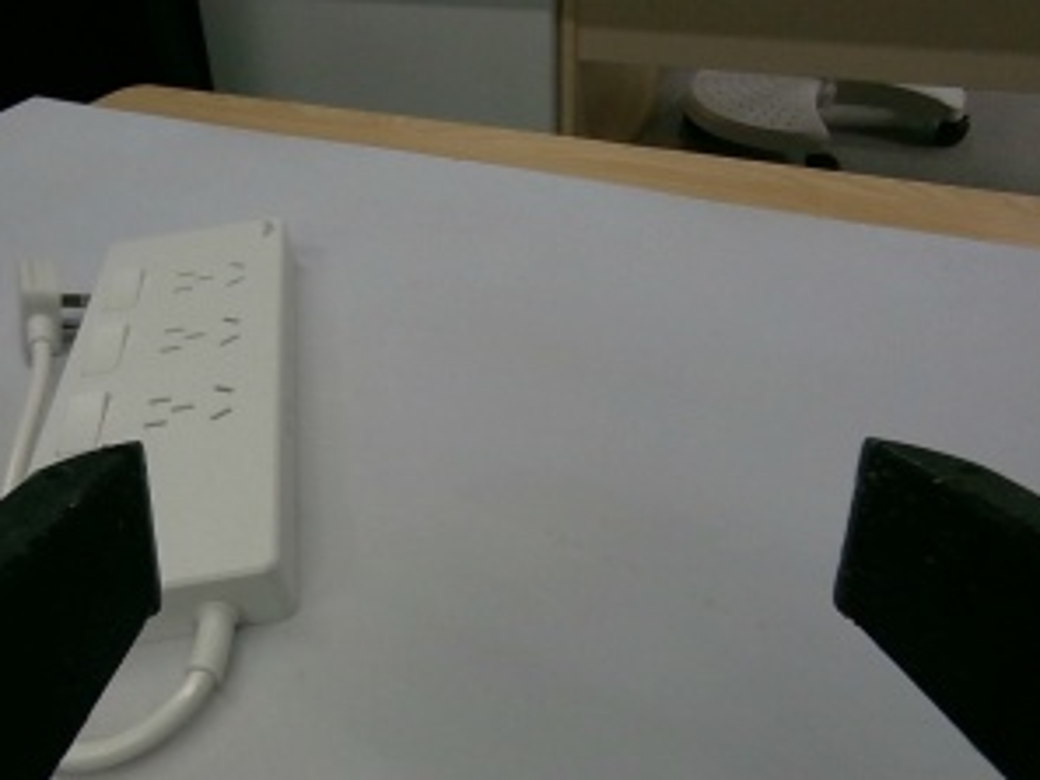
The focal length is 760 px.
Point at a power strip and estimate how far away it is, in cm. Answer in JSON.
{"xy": [176, 379], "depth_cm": 27.9}
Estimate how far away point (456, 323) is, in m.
0.331
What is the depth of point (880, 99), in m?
1.776
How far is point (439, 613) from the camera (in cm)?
22.3
